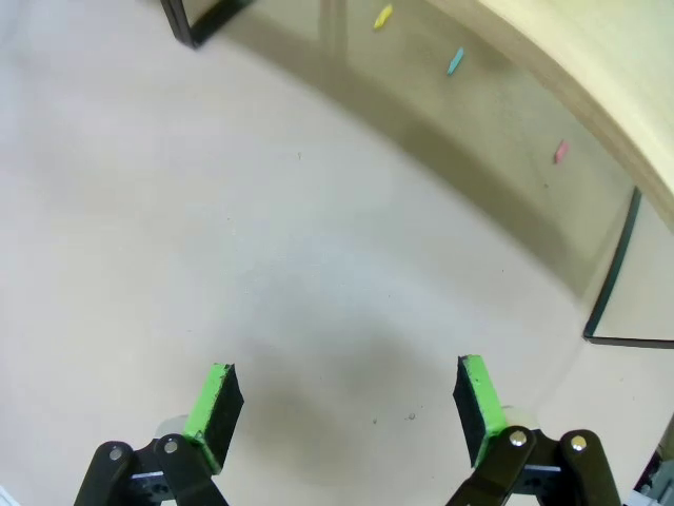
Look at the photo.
Estimate the true distance between point (x=527, y=163) and point (x=420, y=353). Answer in a sentence.
I'd say 175 mm.

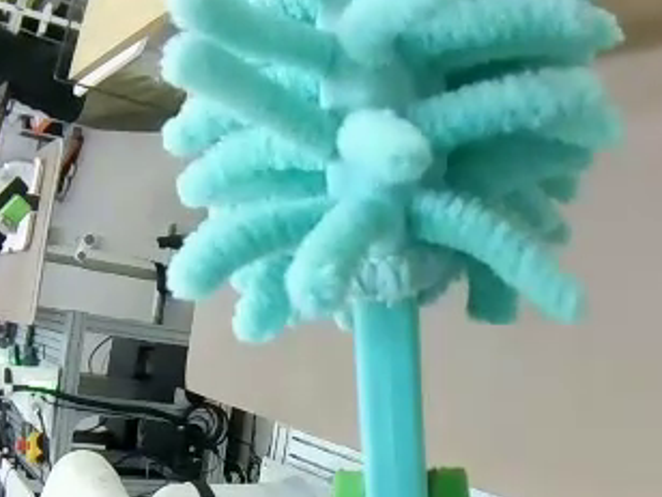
Estimate the true distance between point (x=282, y=381) and point (x=196, y=444). Answer in a sentence.
I'd say 1746 mm.

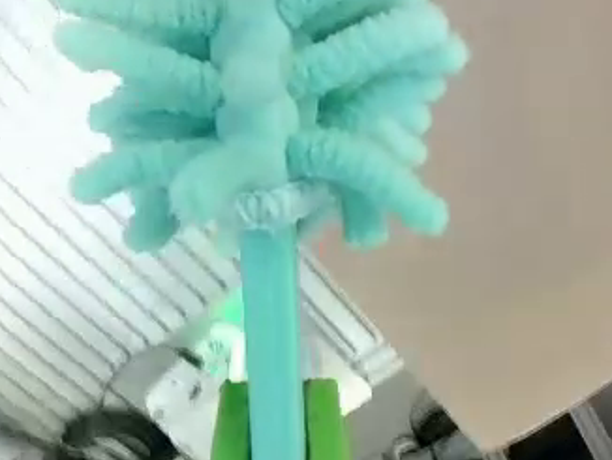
Estimate the true distance between point (x=453, y=295) and point (x=291, y=423). Answer in a sentence.
I'd say 516 mm.

